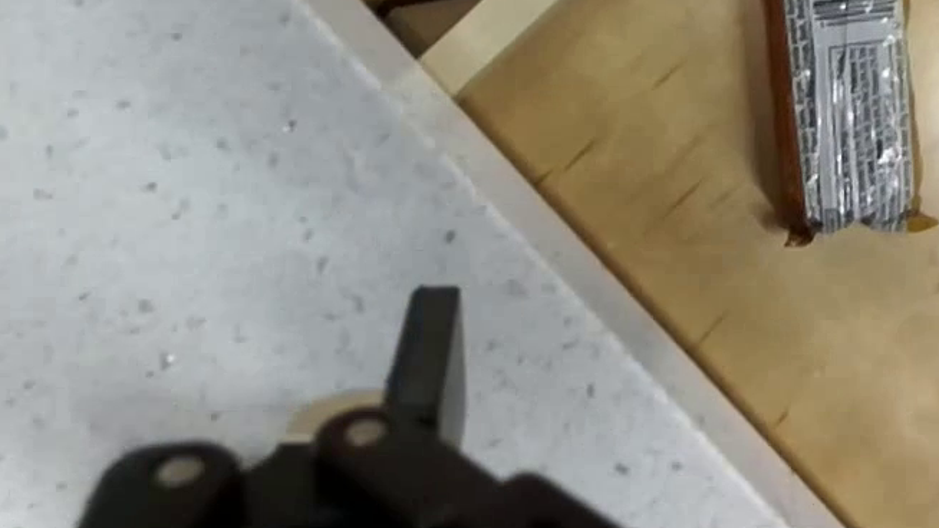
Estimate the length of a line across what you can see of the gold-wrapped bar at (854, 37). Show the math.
Real span ≈ 4.0 cm
Opposite edges: (767, 50), (905, 31)
Span in pixels = √((905 − 767)² + (50 − 31)²) = 139 px
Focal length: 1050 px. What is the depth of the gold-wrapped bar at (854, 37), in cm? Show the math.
Depth = focal length × real span ÷ span in pixels = 1050 × 4.0 ÷ 139 = 30.2 cm
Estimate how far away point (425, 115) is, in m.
0.21
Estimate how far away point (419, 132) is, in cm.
20.0
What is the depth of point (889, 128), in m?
0.32
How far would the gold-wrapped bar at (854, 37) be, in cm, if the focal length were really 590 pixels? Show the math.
Depth = focal length × real span ÷ span in pixels = 590 × 4.0 ÷ 139 = 17.0 cm
